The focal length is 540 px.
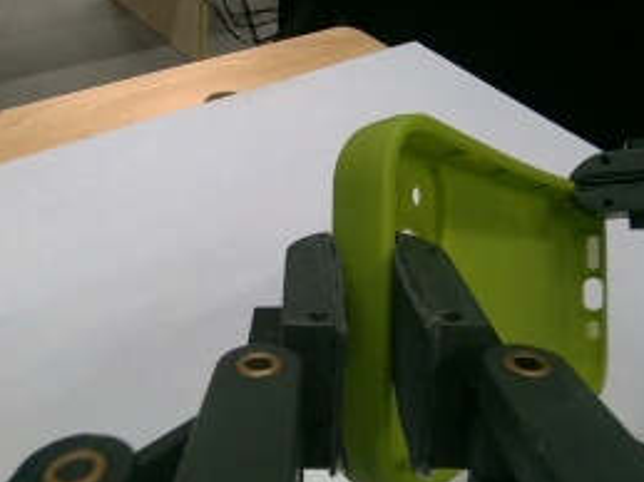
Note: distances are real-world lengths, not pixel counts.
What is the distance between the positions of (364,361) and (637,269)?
395 millimetres

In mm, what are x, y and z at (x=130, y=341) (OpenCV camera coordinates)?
(-106, 56, 293)

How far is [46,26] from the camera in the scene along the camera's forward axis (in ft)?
5.625

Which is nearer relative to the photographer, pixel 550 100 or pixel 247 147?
pixel 247 147

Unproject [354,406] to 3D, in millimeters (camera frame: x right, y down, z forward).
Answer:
(6, 29, 93)

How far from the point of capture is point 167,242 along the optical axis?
34.9cm

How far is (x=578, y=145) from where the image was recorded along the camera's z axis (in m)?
0.529

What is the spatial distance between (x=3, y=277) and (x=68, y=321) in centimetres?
5.2

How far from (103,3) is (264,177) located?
1829mm

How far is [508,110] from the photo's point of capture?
1.819ft

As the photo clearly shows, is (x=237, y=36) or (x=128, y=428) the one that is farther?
(x=237, y=36)

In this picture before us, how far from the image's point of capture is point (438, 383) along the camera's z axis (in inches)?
2.97

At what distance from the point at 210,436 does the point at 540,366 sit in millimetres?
43

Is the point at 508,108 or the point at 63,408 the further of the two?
the point at 508,108

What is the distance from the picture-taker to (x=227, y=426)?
0.196 ft

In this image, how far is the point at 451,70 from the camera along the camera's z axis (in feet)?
1.950

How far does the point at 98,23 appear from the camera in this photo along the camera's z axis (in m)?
1.781
